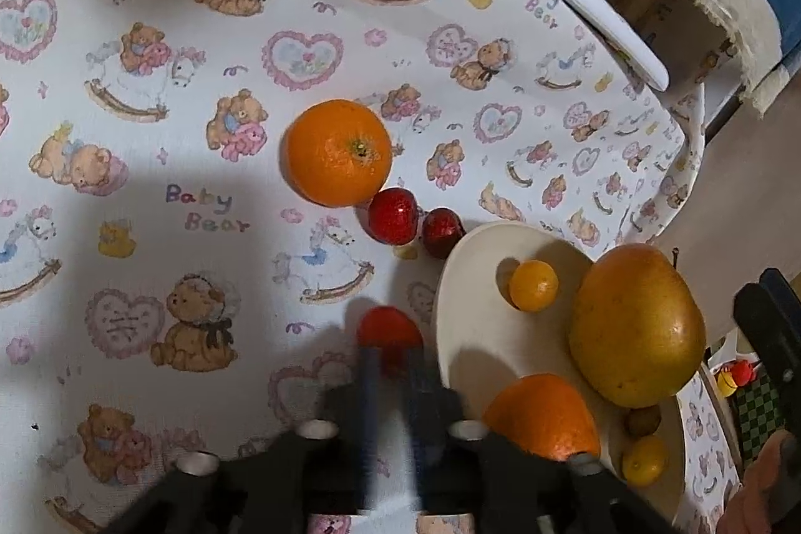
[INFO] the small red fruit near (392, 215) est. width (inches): 1
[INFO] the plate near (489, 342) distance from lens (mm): 170
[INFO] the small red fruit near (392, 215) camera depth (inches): 7
